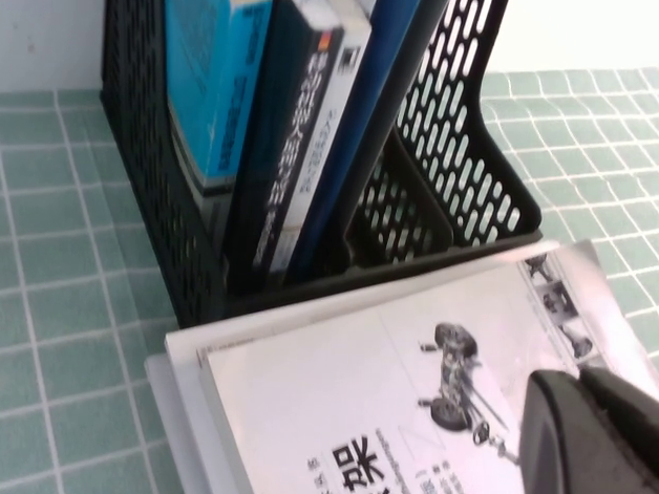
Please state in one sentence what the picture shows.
The picture shows books standing in a black slotted holder, with a flat stack of pale publications in front of it on a green gridded surface.
What's the difference between how far the surface at column 516, row 178 is and how far the surface at column 406, row 41 is from the camera? Measure in centimetres.
22
what depth is the surface at column 357, row 371 at
Measure in centimetres.
35
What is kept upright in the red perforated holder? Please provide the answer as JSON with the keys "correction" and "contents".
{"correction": "The perforated holder is black, not red.", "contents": "books"}
Which is nearer to us in this shot, the surface at column 219, row 238 or the point near column 310, row 400?
point near column 310, row 400
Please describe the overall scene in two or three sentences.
A black perforated plastic holder containing several upright books stands on a green surface marked with a pale grid. In front of it lies a stack of pale books or magazines, the top one bearing printed text and pictures of mechanical-looking parts. Dark gripper fingers are visible at the lower right edge.
